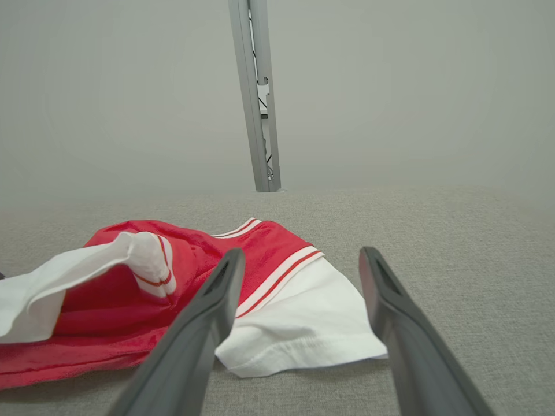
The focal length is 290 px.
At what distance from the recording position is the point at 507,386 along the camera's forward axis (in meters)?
0.154

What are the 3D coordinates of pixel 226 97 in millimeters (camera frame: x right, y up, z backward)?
(-115, 249, -672)

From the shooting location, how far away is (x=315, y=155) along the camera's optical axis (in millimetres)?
723

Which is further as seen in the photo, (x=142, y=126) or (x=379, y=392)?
(x=142, y=126)

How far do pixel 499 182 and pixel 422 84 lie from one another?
341 mm

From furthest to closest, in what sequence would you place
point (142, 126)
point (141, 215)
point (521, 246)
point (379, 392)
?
point (142, 126)
point (141, 215)
point (521, 246)
point (379, 392)

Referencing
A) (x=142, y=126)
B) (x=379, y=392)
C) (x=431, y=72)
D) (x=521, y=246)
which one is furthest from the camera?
(x=142, y=126)

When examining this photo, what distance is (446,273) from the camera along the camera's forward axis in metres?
0.246

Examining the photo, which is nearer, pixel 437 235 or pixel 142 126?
pixel 437 235

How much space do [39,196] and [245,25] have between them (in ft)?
2.302

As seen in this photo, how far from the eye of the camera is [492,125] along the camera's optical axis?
0.649 metres

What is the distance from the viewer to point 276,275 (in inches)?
9.50

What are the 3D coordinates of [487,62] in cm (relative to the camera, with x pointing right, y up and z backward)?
(45.4, 31.6, -59.7)

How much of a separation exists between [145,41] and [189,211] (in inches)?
17.73

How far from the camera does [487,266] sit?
9.93 inches

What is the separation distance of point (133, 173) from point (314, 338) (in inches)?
28.77

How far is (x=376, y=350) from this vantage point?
0.162 meters

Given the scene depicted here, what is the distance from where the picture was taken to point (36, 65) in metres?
0.666

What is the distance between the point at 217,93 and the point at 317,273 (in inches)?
22.01

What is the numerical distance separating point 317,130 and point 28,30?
65.5cm

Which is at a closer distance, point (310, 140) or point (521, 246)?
point (521, 246)

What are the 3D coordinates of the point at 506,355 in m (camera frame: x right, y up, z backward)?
(0.156, -0.100, -0.172)

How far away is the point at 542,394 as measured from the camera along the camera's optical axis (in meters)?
0.148
